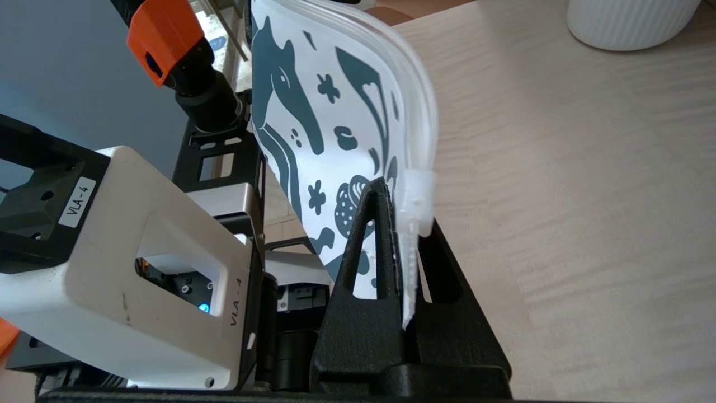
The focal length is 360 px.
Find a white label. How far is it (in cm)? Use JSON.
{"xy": [73, 211], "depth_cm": 25.1}
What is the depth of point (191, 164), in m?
0.615
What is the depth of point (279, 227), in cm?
131.3
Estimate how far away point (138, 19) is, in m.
0.493
